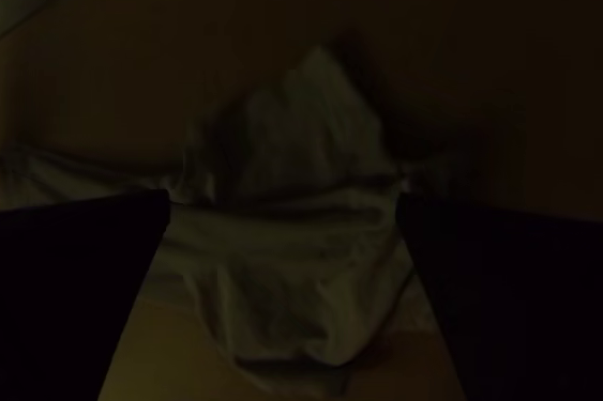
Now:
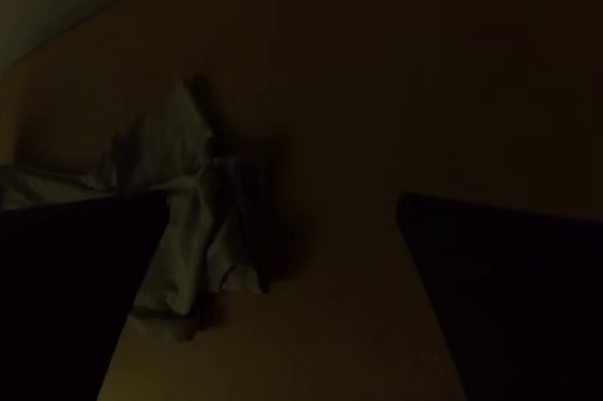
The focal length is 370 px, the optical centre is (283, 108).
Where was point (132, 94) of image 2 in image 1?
[94, 88]
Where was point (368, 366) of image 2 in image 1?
[354, 383]
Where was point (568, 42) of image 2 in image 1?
[581, 42]
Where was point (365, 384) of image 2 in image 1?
[351, 399]
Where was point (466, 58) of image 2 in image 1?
[467, 56]
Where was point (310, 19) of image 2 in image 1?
[285, 5]
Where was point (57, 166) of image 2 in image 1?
[26, 164]
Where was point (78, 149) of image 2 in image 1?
[45, 146]
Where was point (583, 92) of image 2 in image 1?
[595, 101]
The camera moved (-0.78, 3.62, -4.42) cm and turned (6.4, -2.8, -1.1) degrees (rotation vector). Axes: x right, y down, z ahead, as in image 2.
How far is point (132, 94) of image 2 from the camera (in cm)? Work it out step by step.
Same point in image 1: (94, 88)
Lens distortion: too large to triangulate
Depth by eye ~ 46.7 cm
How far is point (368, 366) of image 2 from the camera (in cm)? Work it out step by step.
Same point in image 1: (354, 383)
Lens distortion: too large to triangulate
Depth by eye ~ 26.2 cm
